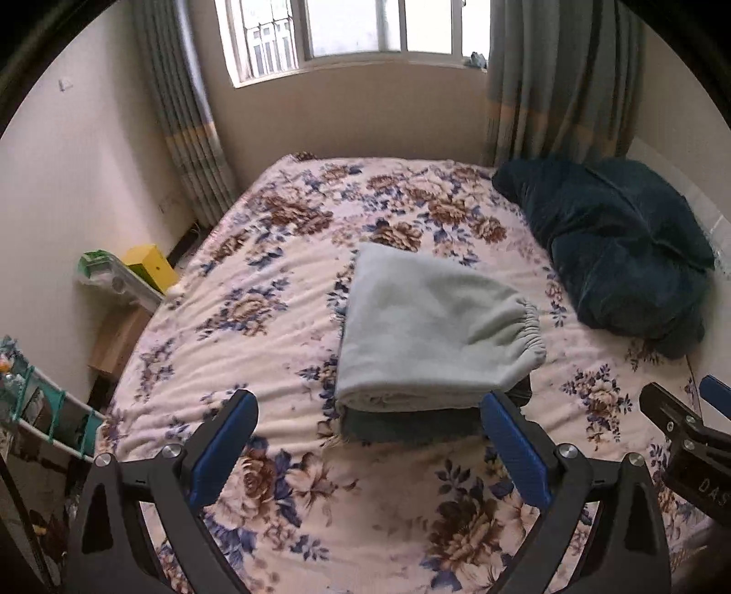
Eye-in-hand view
lens-to-point at (375, 506) distance (cm) = 40
the point at (310, 346) vs the point at (545, 269) closest = point at (310, 346)
camera depth of the point at (445, 531) (cm) = 36
